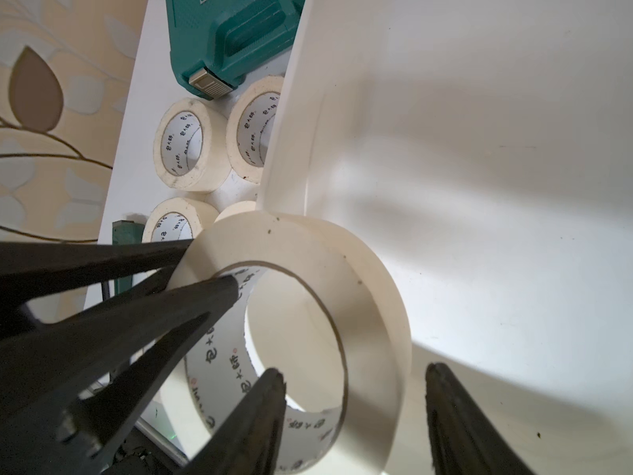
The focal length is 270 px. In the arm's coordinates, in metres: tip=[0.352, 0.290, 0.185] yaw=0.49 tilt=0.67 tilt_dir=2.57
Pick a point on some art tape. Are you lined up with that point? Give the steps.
Art tape: at (338, 439)
Where the gripper would land if lowered vertically: (352, 382)
Offset right in the picture ≈ -0.005 m
Offset up in the picture ≈ -0.021 m
Picture right, in the arm's axes = (cos(yaw), sin(yaw)) = (cos(0.49), sin(0.49)) = (0.882, 0.471)
Picture up, in the arm's axes = (-sin(yaw), cos(yaw)) = (-0.471, 0.882)
Move = offset right × picture right + offset up × picture up = -0.005 × (0.882, 0.471) + (-0.021) × (-0.471, 0.882) = (0.005, -0.021) m
New position = tip + move = (0.352, 0.290) + (0.005, -0.021) = (0.357, 0.269) m
Length of the move = √(0.005² + (-0.021)²) = 0.022 m
Lined up (within 0.02 m)? 0.022 ≥ 0.02, so no
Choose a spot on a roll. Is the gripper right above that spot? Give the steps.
Roll: at (253, 113)
Where the gripper would land if lowered vertically: (352, 382)
Offset right in the picture ≈ -0.175 m
Offset up in the picture ≈ 0.205 m
Picture right, in the arm's axes = (cos(yaw), sin(yaw)) = (cos(0.49), sin(0.49)) = (0.882, 0.471)
Picture up, in the arm's axes = (-sin(yaw), cos(yaw)) = (-0.471, 0.882)
Move = offset right × picture right + offset up × picture up = -0.175 × (0.882, 0.471) + 0.205 × (-0.471, 0.882) = (-0.251, 0.098) m
New position = tip + move = (0.352, 0.290) + (-0.251, 0.098) = (0.101, 0.388) m
Length of the move = √((-0.251)² + 0.098²) = 0.269 m
Lined up (within 0.02 m)? 0.269 ≥ 0.02, so no
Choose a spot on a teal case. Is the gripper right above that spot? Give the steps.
Teal case: at (227, 35)
Where the gripper would land if lowered vertically: (352, 382)
Offset right in the picture ≈ -0.203 m
Offset up in the picture ≈ 0.289 m
Picture right, in the arm's axes = (cos(yaw), sin(yaw)) = (cos(0.49), sin(0.49)) = (0.882, 0.471)
Picture up, in the arm's axes = (-sin(yaw), cos(yaw)) = (-0.471, 0.882)
Move = offset right × picture right + offset up × picture up = -0.203 × (0.882, 0.471) + 0.289 × (-0.471, 0.882) = (-0.315, 0.159) m
New position = tip + move = (0.352, 0.290) + (-0.315, 0.159) = (0.037, 0.449) m
Length of the move = √((-0.315)² + 0.159²) = 0.353 m
Lined up (within 0.02 m)? 0.353 ≥ 0.02, so no
